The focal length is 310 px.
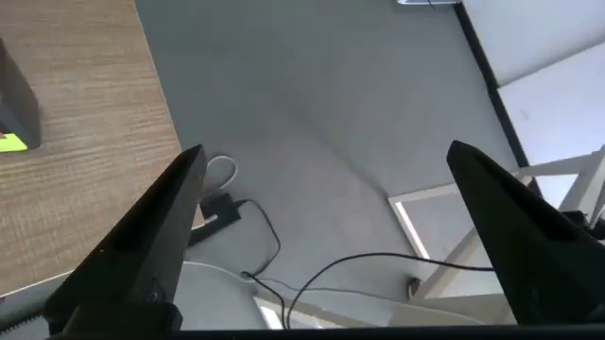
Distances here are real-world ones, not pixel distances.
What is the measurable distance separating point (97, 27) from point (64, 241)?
0.164 metres

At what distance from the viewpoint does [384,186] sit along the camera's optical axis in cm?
132.4

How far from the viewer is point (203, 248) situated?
92.7cm

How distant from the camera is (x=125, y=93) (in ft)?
0.791

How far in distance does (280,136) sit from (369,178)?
42.8 centimetres

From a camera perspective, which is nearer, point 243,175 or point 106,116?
point 106,116

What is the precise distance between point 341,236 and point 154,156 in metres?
0.982

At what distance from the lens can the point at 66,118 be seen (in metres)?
0.218

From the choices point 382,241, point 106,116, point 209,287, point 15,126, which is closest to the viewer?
point 15,126

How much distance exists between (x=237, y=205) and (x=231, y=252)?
14.9 centimetres

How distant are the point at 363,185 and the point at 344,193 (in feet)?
0.354

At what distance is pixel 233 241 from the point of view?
3.209ft

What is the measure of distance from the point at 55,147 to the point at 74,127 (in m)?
0.018

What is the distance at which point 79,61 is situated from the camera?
229 millimetres

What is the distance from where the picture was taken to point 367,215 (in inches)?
48.81

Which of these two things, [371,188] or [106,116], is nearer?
[106,116]

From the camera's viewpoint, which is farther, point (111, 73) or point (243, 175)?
point (243, 175)

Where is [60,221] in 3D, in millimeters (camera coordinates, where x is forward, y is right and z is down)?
(206, -162, 35)

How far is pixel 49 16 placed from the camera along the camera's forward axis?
0.225 metres

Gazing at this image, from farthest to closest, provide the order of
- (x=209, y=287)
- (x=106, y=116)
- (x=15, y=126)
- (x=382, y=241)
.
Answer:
(x=382, y=241) → (x=209, y=287) → (x=106, y=116) → (x=15, y=126)

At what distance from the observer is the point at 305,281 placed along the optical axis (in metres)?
1.030

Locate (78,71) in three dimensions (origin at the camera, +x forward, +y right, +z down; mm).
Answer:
(228, -165, -73)

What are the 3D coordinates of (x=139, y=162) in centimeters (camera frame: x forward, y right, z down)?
(23.7, -12.5, -0.5)
